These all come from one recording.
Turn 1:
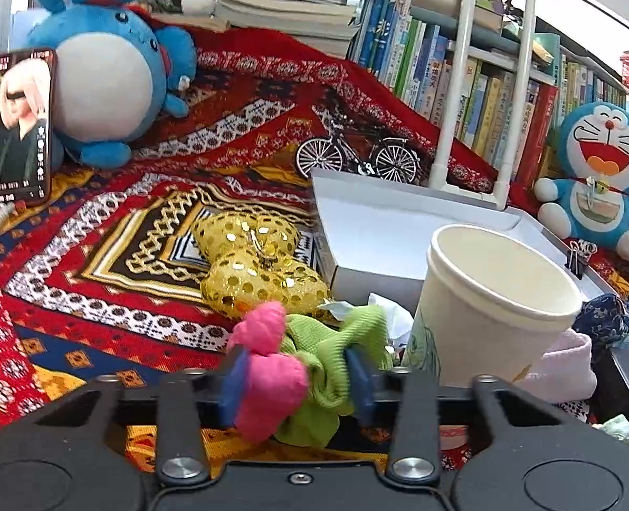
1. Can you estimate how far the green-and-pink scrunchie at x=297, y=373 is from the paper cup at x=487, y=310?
Approx. 2.9 inches
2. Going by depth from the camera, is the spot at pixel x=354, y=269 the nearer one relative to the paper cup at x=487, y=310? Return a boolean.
False
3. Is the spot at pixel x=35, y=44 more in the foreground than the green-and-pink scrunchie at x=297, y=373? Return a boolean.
False
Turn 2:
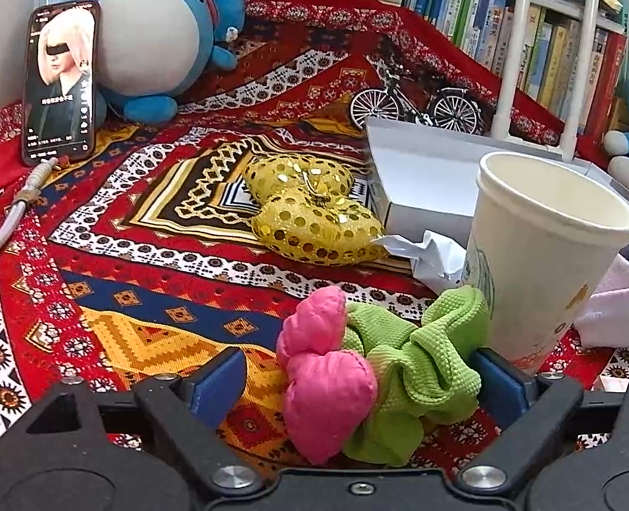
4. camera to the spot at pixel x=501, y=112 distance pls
Approx. 20.3 inches
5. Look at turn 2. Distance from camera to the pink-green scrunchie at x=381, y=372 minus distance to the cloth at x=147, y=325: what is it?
Approx. -2.6 inches
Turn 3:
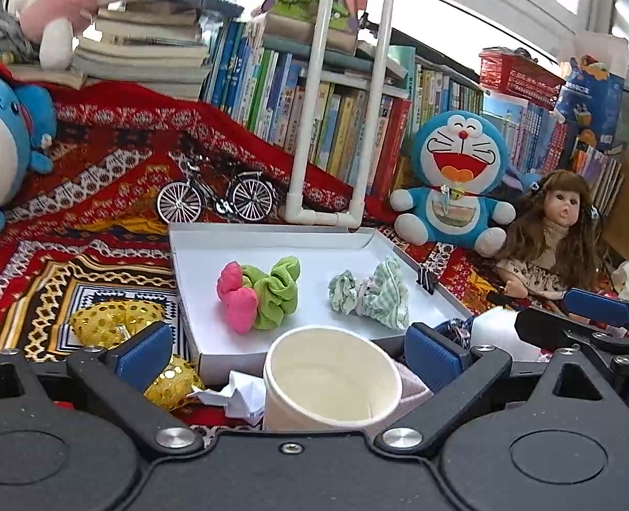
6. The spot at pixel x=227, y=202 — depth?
Approx. 21.3 inches
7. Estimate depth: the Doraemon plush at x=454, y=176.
Approx. 23.9 inches
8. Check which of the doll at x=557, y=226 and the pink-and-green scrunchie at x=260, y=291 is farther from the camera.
The doll
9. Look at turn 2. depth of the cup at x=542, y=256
Approx. 5.7 inches
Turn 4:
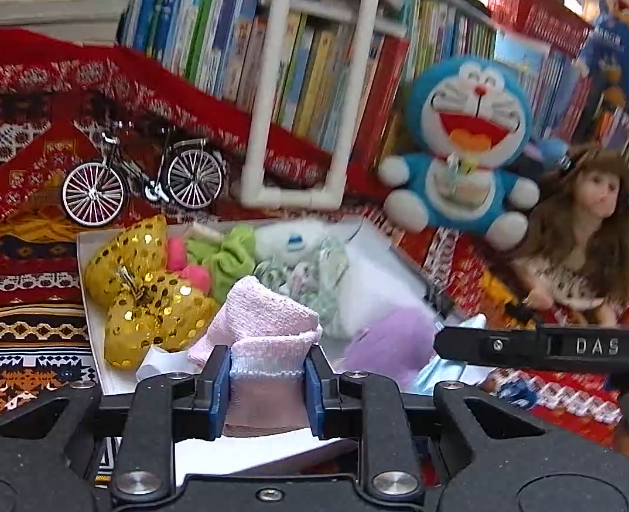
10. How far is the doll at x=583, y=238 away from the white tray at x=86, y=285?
Approx. 23.0 inches
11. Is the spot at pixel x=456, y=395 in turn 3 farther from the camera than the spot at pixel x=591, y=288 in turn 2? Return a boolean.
False
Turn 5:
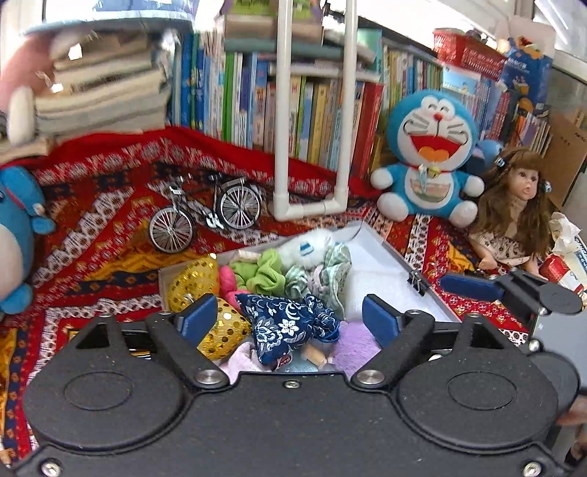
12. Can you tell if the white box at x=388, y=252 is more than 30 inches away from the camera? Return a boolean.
False
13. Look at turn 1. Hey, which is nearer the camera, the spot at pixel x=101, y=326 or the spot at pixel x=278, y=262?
The spot at pixel x=101, y=326
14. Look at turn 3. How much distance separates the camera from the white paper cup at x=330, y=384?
Approx. 9.2 inches
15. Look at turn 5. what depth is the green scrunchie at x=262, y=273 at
Approx. 11.4 inches
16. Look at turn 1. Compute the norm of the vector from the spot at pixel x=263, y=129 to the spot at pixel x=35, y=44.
Approx. 12.7 inches
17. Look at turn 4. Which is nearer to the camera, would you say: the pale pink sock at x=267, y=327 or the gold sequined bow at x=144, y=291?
The pale pink sock
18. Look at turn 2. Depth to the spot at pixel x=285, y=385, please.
Approx. 7.0 inches
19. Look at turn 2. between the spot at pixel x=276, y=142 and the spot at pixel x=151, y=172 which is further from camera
The spot at pixel x=276, y=142
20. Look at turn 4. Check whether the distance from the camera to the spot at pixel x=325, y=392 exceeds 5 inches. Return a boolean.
False
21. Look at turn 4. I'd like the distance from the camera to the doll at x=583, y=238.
Approx. 20.3 inches
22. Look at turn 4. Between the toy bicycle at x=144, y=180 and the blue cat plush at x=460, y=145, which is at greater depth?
The blue cat plush
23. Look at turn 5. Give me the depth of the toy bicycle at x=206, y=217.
Approx. 15.8 inches
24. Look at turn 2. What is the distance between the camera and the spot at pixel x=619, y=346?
Approx. 8.1 inches
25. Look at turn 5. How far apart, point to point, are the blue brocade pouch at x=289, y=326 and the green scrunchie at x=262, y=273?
Approx. 2.9 inches
